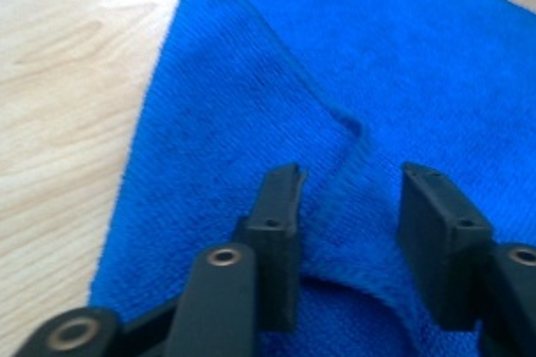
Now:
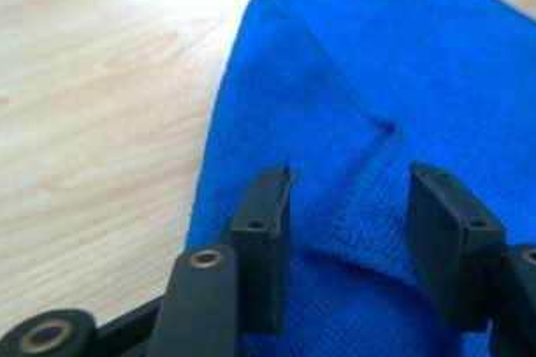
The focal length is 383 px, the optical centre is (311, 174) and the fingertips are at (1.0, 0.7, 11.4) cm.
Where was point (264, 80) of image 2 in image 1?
[210, 68]
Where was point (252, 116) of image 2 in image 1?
[194, 111]
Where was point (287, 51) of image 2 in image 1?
[235, 36]
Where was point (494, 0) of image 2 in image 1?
out of view
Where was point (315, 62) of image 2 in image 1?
[268, 48]
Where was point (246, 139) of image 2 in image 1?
[187, 137]
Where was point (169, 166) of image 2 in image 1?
[87, 169]
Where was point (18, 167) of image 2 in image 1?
out of view
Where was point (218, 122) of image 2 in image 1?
[153, 117]
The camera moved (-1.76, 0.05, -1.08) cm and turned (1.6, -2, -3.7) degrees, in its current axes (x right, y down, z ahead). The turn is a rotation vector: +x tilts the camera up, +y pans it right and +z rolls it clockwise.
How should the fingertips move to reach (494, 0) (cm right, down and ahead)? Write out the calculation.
In image 1: out of view, so can't triangulate
Depth by eye ≈ 21.9 cm
Right of the camera = (x - centre x) * depth / focal length = (494 - 311) * 21.9 / 383 = 10.5 cm
Down from the camera = (y - centre y) * depth / focal length = (0 - 174) * 21.9 / 383 = -9.9 cm
Offset = (right, down, depth) - fingertips = (10.5, -9.9, 21.9) - (1.0, 0.7, 11.4) = (9.5, -10.6, 10.5) cm
Between the fingers? no
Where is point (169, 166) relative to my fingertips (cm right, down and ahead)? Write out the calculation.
In image 1: (87, 169)
Lens distortion: small
Corrected for the turn = (87, 169) rotated by (-1.6, 2, 3.7) degrees = (105, 166)
Shift in x = 105 - 169 = -64 px
Pixels from centre = 105 - 311 = -206 px
Depth = (focal length * move right - pixels from centre * move ahead) / shift = (383 * (-1.76) - (-206) * (-1.08)) / (-64) = (-674.08 - 222.48) / (-64) = -896.56 / (-64) = 14.0 cm
Right of the camera = (x - centre x) * depth / focal length = (169 - 311) * 14.0 / 383 = -5.2 cm
Down from the camera = (y - centre y) * depth / focal length = (166 - 174) * 14.0 / 383 = -0.3 cm
Offset = (right, down, depth) - fingertips = (-5.2, -0.3, 14.0) - (1.0, 0.7, 11.4) = (-6.2, -1.0, 2.6) cm
Between the fingers? no
